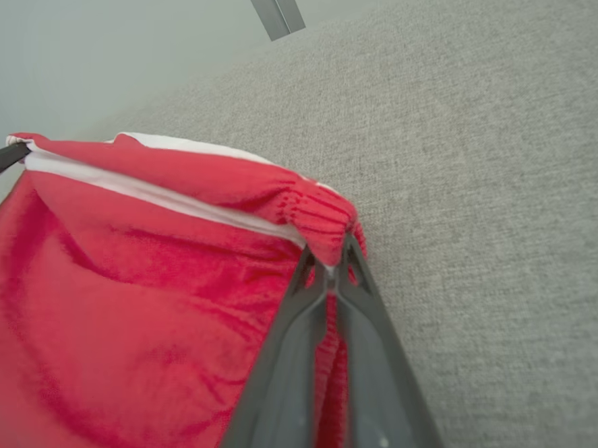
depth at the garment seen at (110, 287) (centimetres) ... 14.5
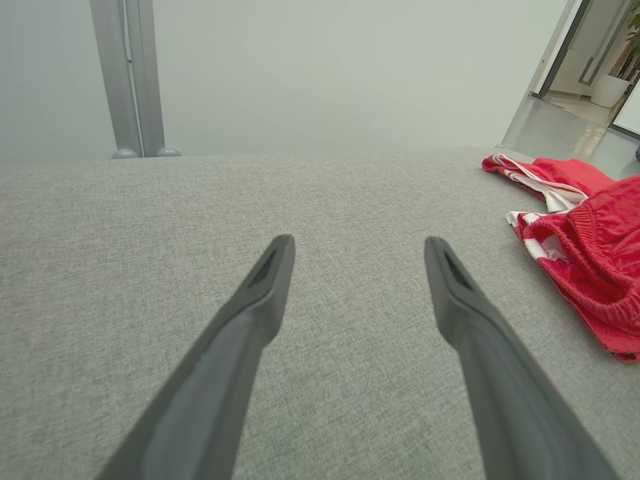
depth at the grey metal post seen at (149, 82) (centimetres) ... 51.9
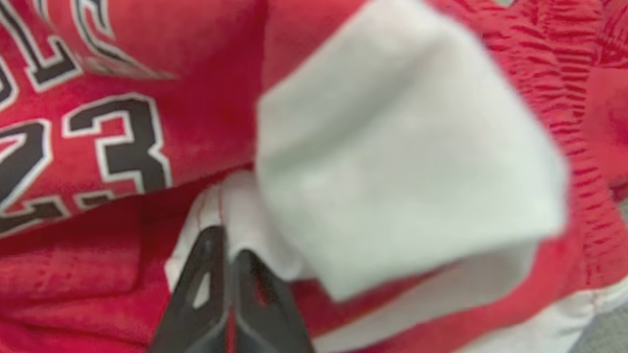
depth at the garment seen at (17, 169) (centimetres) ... 7.9
